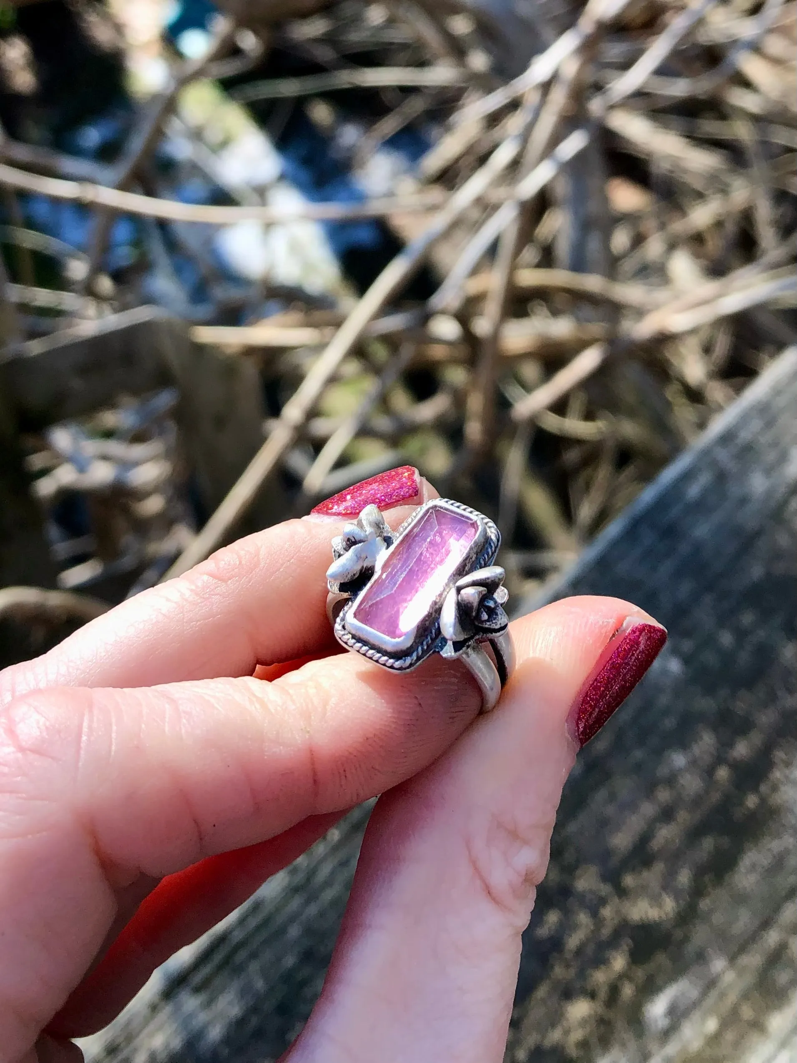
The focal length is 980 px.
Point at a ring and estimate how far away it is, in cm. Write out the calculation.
Location: (424, 592)
Opposite edges: (337, 537), (513, 652)
Size in the image = sqrt((513 - 337)**2 + (652 - 537)**2) = 210 px
True size ~ 2.1 cm
Depth = focal length * true size / size in the image = 980 * 2.1 / 210 = 9.8 cm
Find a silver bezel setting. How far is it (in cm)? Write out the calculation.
Location: (431, 620)
Opposite edges: (365, 656), (491, 522)
Size in the image = sqrt((491 - 365)**2 + (656 - 522)**2) = 184 px
True size ~ 1.8 cm
Depth = focal length * true size / size in the image = 980 * 1.8 / 184 = 9.6 cm
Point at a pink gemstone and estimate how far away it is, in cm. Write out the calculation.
Location: (413, 577)
Opposite edges: (365, 639), (463, 513)
Size in the image = sqrt((463 - 365)**2 + (639 - 513)**2) = 160 px
True size ~ 1.6 cm
Depth = focal length * true size / size in the image = 980 * 1.6 / 160 = 9.8 cm
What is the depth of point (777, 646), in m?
0.12
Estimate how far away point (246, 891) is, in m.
0.11
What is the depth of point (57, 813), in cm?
8.6
